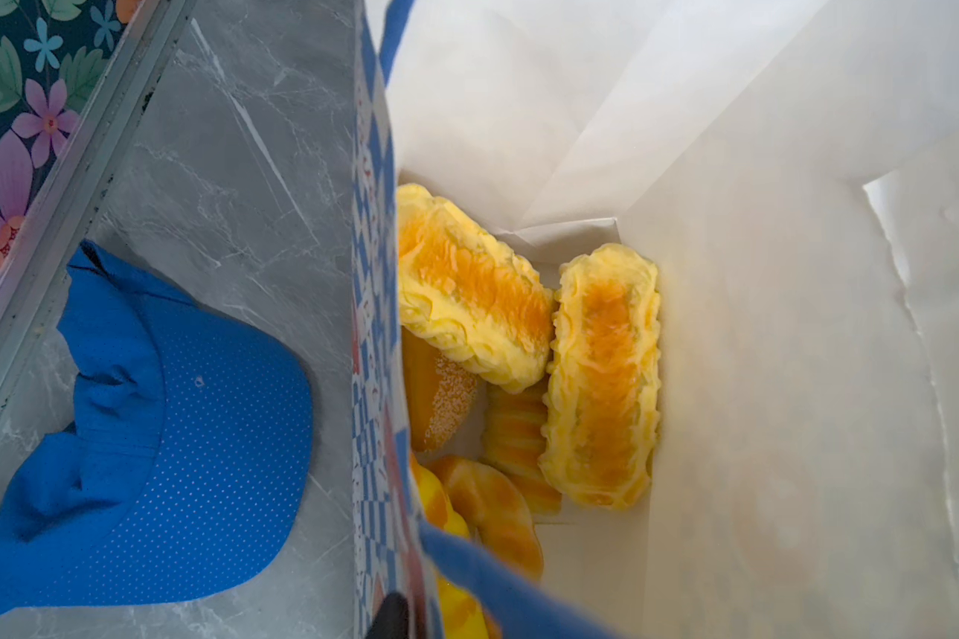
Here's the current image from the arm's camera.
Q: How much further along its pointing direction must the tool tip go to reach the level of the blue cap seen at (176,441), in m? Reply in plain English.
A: The remaining forward travel before the fingers are even with the blue cap seen at (176,441) is 0.173 m.
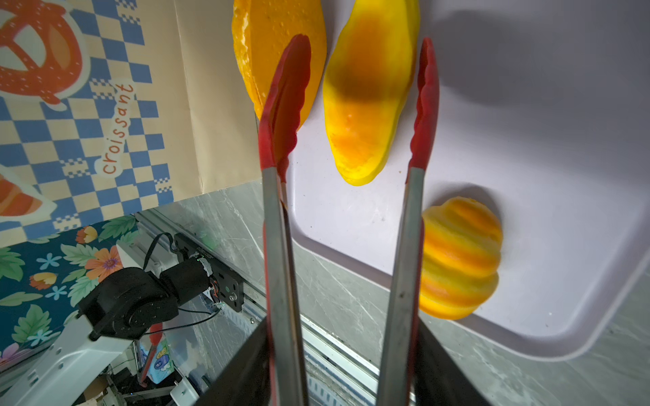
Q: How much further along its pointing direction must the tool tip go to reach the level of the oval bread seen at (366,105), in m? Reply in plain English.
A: The remaining forward travel before the fingers are even with the oval bread seen at (366,105) is 0.097 m.
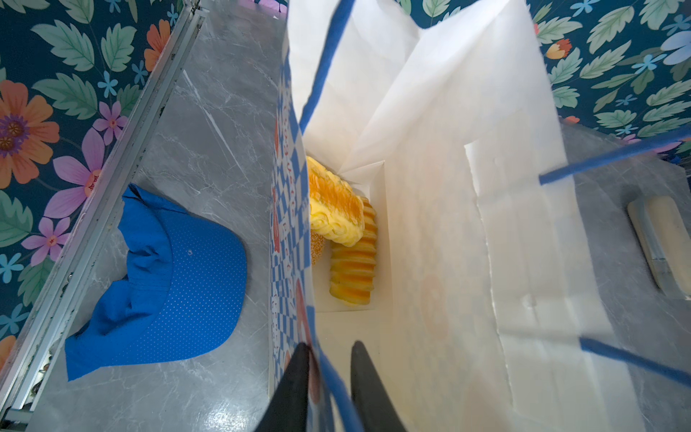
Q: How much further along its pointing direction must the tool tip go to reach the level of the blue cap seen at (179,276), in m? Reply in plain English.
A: The remaining forward travel before the fingers are even with the blue cap seen at (179,276) is 0.166 m.
